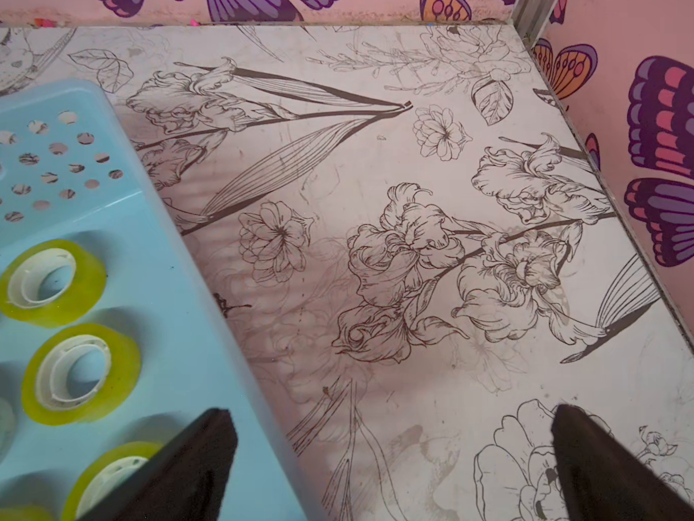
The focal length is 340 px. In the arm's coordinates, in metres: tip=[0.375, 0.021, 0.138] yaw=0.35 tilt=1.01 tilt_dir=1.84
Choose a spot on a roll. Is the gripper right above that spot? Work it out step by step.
Roll: at (55, 311)
Spot straight below the gripper: (368, 444)
Error right in the image ≈ -0.190 m
Error up in the image ≈ 0.062 m
Image right, in the arm's axes = (cos(yaw), sin(yaw)) = (cos(0.35), sin(0.35)) = (0.939, 0.343)
Image up, in the arm's axes = (-sin(yaw), cos(yaw)) = (-0.343, 0.939)
Move = error right × image right + error up × image up = -0.190 × (0.939, 0.343) + 0.062 × (-0.343, 0.939) = (-0.200, -0.007) m
New position = tip + move = (0.375, 0.021) + (-0.200, -0.007) = (0.175, 0.014) m
Length of the move = √((-0.200)² + (-0.007)²) = 0.200 m
Lined up (within 0.02 m)? 0.200 ≥ 0.02, so no
